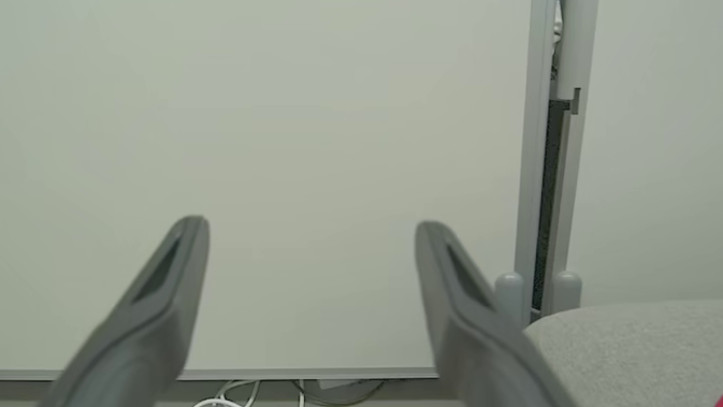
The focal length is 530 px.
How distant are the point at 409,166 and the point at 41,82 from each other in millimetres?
507

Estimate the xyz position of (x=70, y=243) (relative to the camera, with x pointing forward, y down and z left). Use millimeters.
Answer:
(749, 60, 436)

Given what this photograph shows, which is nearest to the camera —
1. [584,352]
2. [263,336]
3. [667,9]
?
[584,352]

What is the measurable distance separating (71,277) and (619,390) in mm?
737

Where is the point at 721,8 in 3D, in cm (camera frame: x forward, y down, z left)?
(64.5, -23.1, -42.3)

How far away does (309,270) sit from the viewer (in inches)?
30.22

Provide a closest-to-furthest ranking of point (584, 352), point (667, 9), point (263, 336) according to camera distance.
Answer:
point (584, 352)
point (667, 9)
point (263, 336)

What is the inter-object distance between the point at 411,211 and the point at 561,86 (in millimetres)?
246

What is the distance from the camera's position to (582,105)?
2.257 feet

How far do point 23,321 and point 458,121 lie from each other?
73.8 centimetres

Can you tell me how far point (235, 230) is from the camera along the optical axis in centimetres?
74.4

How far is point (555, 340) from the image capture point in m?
0.46

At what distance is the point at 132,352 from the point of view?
0.07 m

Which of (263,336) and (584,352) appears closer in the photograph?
(584,352)

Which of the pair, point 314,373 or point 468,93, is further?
point 314,373

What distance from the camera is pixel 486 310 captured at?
0.276ft

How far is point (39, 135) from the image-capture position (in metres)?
0.69

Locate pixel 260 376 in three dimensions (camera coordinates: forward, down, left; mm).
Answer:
(828, 278, 163)

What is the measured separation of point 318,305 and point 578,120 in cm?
43.8

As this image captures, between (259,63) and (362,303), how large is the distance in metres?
0.37

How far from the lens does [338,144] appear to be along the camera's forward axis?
70.3 centimetres

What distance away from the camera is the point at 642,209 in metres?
0.74

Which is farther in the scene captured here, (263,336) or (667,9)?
(263,336)
